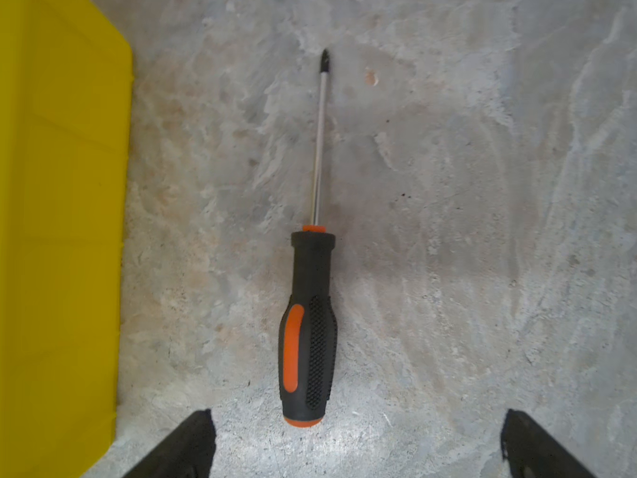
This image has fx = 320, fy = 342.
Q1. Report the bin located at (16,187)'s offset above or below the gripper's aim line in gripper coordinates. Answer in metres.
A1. Move 0.051 m up.

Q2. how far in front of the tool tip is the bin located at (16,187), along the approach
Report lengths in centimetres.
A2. The bin located at (16,187) is 4.4 cm ahead.

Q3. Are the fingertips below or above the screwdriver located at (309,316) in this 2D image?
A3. In the 2D image, the fingertips are below the screwdriver located at (309,316).

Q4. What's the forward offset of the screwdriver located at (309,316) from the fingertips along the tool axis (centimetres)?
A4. It's 6.5 cm.

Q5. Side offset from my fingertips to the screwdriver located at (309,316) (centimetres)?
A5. From here, 2.9 cm to the left.

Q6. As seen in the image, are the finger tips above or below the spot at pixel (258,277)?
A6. In the image, the finger tips are below the spot at pixel (258,277).

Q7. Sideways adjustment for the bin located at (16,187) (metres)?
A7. My estimate is 0.125 m to the left.

